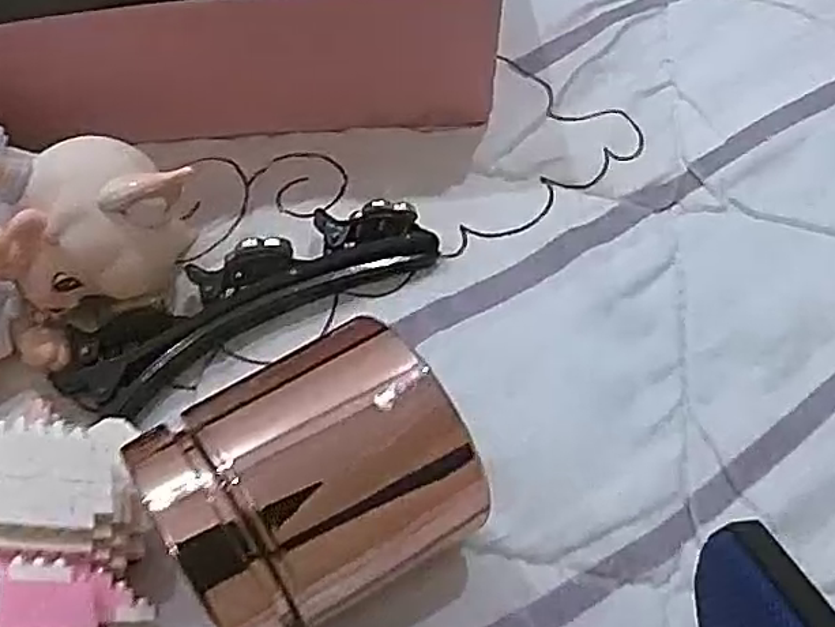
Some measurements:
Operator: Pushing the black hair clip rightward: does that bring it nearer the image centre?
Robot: yes
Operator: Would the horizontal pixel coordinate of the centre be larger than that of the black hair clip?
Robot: yes
